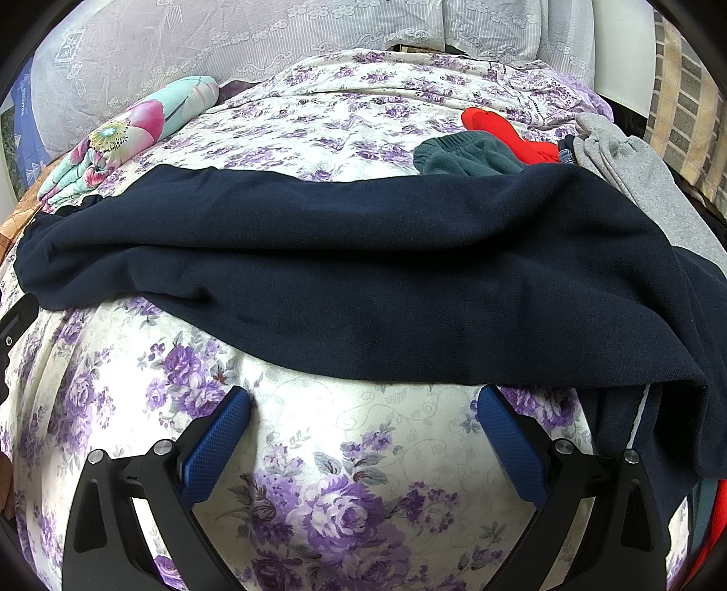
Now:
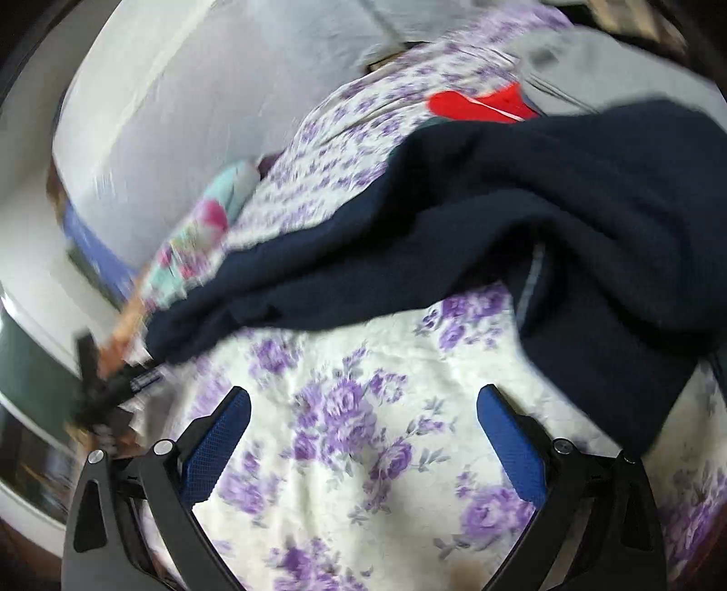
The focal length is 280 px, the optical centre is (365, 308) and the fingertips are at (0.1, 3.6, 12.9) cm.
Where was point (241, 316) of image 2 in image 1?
[147, 282]
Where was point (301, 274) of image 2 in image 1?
[274, 256]
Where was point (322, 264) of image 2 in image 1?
[320, 256]
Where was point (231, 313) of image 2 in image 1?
[130, 266]
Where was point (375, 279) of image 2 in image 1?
[422, 321]
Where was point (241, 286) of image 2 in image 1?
[167, 234]
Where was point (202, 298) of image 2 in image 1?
[100, 226]
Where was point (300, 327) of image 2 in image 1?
[243, 346]
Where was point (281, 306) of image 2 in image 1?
[224, 298]
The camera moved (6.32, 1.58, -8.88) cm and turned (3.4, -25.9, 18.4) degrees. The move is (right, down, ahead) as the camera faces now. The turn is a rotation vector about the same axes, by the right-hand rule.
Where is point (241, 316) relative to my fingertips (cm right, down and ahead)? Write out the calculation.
Match in image 1: (147, 282)
Lens distortion: too large to triangulate
Depth by eye: about 25.0 cm
Right of the camera: about -11.9 cm
Down from the camera: about 0.7 cm
From the fingertips = (right, down, depth) - fingertips = (-11.9, 0.7, 25.0) - (0.1, 3.6, 12.9) = (-12.0, -2.9, 12.1) cm
Would closing now pinch that exact spot? no
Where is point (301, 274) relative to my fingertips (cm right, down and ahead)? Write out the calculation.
Match in image 1: (274, 256)
Lens distortion: small
Without the rotation = (274, 256) rotated by (-3.4, 25.9, -18.4) degrees = (394, 285)
Shift in x = 394 - 301 = 93 px
Pixels from centre = 394 - 365 = 29 px
Depth = (focal length * move right - pixels from centre * move ahead) / shift = (280 * 6.32 - 29 * (-8.88)) / 93 = (1769.6 - (-257.52)) / 93 = 2027.12 / 93 = 21.8 cm
Right of the camera: about -5.1 cm
Down from the camera: about -2.8 cm
From the fingertips = (right, down, depth) - fingertips = (-5.1, -2.8, 21.8) - (0.1, 3.6, 12.9) = (-5.2, -6.4, 8.9) cm
Would closing now pinch that exact spot? no
